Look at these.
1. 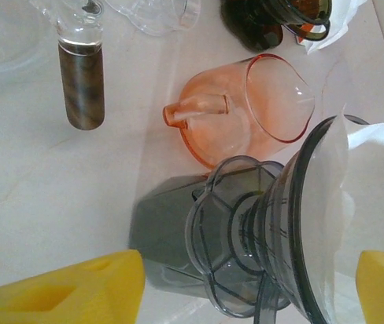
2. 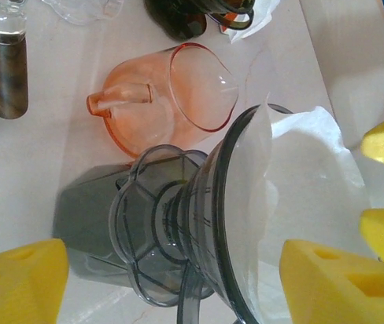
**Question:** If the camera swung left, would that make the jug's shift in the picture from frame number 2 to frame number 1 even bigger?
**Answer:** Yes

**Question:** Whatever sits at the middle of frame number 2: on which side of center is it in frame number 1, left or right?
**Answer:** Right

